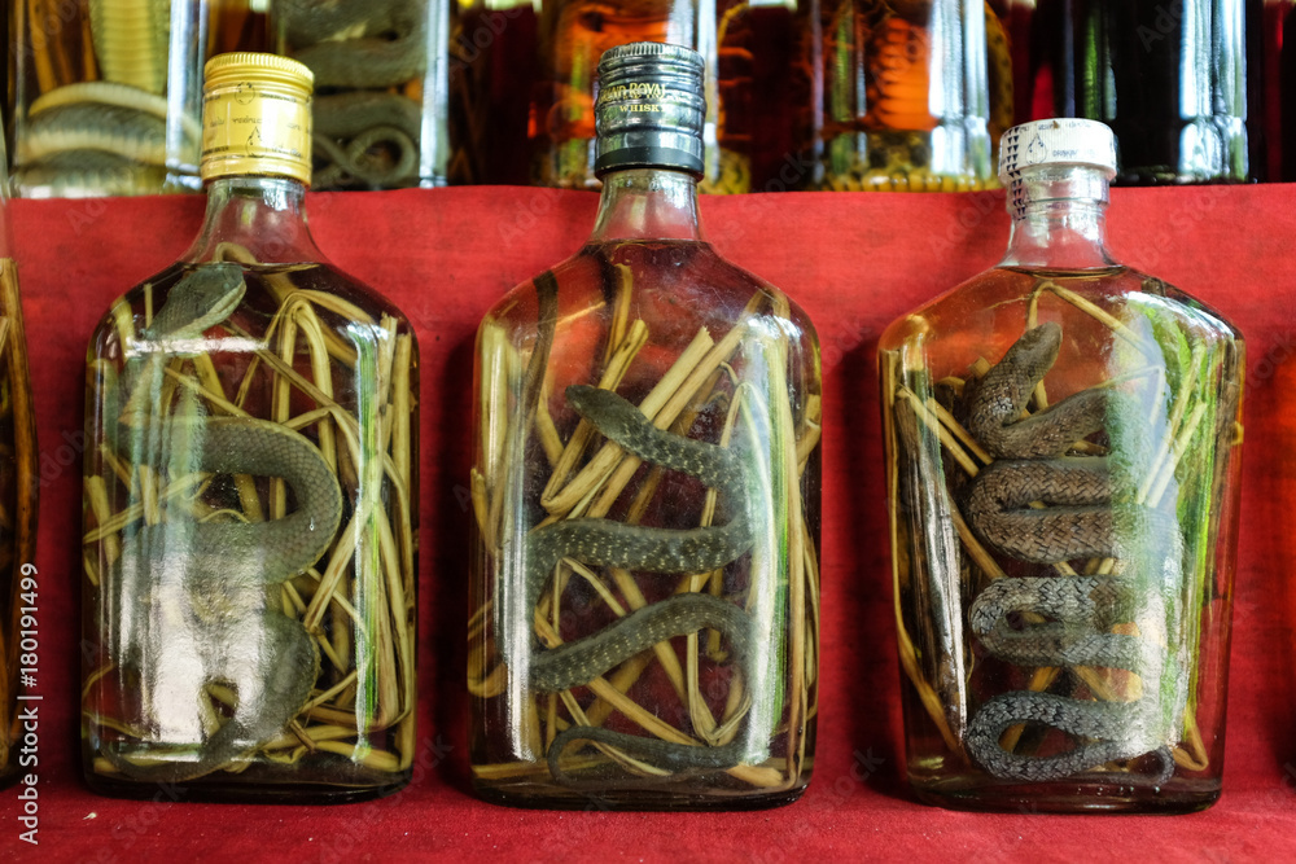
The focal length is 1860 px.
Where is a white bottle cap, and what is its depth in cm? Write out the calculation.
Position in the image: (1056, 147)
Opposite edges: (999, 150), (1115, 141)
Size in the image = √((1115 − 999)² + (150 − 141)²) = 116 px
Physical size ≈ 3.0 cm
Distance = focal length × physical size / size in the image = 1860 × 3.0 / 116 = 48.1 cm
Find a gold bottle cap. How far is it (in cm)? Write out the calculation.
Position in the image: (255, 117)
Opposite edges: (253, 53), (259, 175)
Size in the image = √((259 − 253)² + (175 − 53)²) = 122 px
Physical size ≈ 3.1 cm
Distance = focal length × physical size / size in the image = 1860 × 3.1 / 122 = 47.3 cm
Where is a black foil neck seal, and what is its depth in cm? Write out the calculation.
Position in the image: (649, 108)
Opposite edges: (646, 166), (655, 42)
Size in the image = √((655 − 646)² + (166 − 42)²) = 124 px
Physical size ≈ 3.2 cm
Distance = focal length × physical size / size in the image = 1860 × 3.2 / 124 = 48.0 cm
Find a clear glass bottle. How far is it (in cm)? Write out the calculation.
Position in the image: (644, 499)
Opposite edges: (639, 805), (649, 43)
Size in the image = √((649 − 639)² + (805 − 43)²) = 762 px
Physical size ≈ 18.9 cm
Distance = focal length × physical size / size in the image = 1860 × 18.9 / 762 = 46.1 cm
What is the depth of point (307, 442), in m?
0.462
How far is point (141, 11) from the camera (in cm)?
52.7
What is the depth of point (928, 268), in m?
0.527
